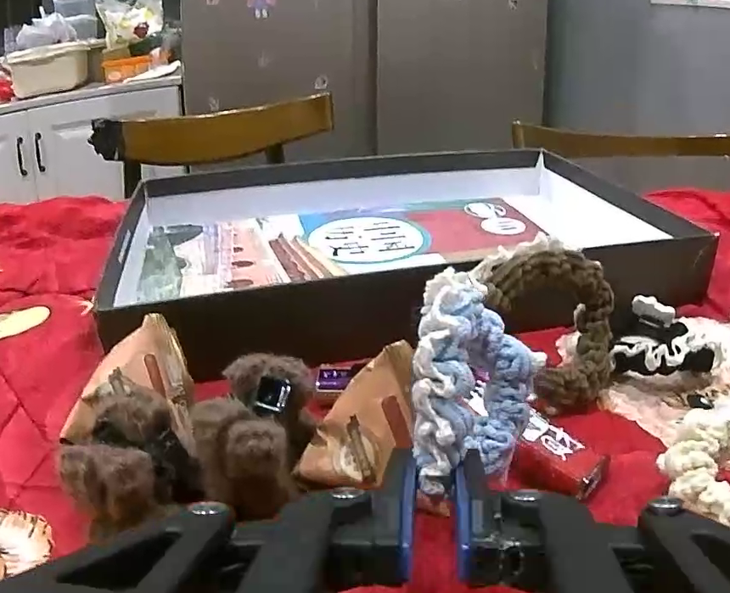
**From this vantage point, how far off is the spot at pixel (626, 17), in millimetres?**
1355 millimetres

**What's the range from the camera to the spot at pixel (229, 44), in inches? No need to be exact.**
54 inches

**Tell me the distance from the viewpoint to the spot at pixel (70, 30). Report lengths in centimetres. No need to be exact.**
165 centimetres

